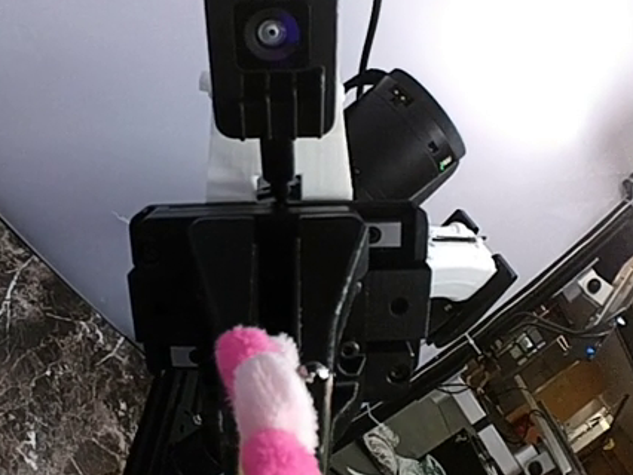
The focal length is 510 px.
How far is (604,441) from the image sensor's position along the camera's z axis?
4.129 meters

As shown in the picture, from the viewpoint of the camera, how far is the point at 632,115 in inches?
27.58

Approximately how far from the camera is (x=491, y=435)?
0.763 m

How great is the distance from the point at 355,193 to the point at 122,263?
553mm

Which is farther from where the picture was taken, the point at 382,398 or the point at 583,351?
the point at 583,351

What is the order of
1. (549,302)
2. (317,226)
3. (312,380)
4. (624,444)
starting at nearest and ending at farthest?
1. (312,380)
2. (317,226)
3. (549,302)
4. (624,444)

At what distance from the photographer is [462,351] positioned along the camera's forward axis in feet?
2.564

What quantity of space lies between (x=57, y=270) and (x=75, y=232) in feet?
0.236

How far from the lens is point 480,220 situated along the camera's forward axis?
736 mm

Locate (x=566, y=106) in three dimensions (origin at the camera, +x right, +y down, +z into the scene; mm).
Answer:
(377, -196, 687)

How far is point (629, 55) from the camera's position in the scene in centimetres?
66.7

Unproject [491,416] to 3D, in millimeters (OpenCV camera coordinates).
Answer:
(290, 288, 768)

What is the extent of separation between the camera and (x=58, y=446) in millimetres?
439

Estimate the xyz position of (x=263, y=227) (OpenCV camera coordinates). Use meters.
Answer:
(-0.016, -0.003, 0.150)

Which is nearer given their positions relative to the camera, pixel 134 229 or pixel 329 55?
pixel 329 55

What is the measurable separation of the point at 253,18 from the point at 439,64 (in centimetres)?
58.6

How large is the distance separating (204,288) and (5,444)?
16.10 inches

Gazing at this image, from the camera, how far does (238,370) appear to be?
0.084 metres

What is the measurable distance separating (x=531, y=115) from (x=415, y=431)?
384.4 centimetres

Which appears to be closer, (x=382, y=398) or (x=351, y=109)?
(x=382, y=398)

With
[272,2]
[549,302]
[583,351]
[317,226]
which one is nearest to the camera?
[272,2]

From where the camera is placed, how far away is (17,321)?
50.6 centimetres

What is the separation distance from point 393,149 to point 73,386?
18.56 inches
